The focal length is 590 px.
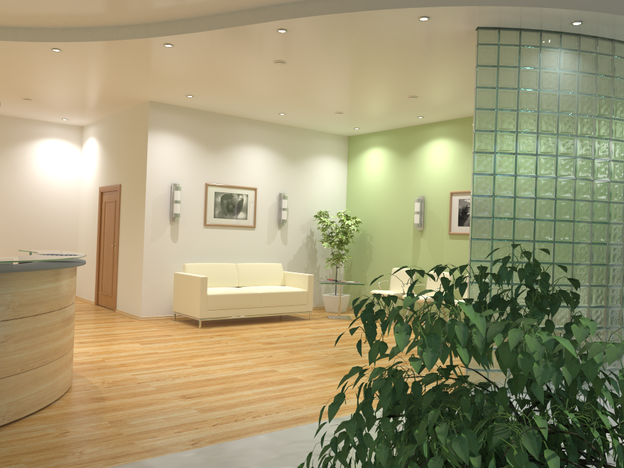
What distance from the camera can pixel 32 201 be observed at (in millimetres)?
10875

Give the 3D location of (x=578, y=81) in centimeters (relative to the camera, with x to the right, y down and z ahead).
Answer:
(250, -143, 549)

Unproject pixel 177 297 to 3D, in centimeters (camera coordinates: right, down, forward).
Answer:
(-204, 96, 889)

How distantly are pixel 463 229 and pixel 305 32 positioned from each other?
15.6 feet

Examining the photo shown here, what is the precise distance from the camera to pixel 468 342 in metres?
0.66

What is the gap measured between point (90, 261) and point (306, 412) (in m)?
7.50

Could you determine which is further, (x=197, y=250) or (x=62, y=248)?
(x=62, y=248)

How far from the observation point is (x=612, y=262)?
5.62m

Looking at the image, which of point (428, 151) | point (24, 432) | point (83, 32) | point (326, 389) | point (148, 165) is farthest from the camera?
point (428, 151)

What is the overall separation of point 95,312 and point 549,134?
7.43m

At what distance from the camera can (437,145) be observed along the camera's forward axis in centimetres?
975

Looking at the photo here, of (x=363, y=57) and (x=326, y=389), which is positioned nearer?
(x=326, y=389)

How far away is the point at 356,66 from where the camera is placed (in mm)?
6757

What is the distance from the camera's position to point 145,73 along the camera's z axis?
735 cm

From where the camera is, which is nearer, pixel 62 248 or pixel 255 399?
pixel 255 399

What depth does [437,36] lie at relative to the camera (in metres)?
5.68

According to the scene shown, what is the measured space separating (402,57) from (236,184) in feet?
14.2

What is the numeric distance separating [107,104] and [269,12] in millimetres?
4769

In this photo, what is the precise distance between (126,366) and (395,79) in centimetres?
457

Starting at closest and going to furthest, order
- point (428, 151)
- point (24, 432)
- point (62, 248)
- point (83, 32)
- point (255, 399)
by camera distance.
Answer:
point (24, 432) < point (255, 399) < point (83, 32) < point (428, 151) < point (62, 248)

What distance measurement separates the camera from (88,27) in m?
6.19

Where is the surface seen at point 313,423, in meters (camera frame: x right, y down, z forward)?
(0.01, 1.39, 4.32)

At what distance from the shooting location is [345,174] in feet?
37.6
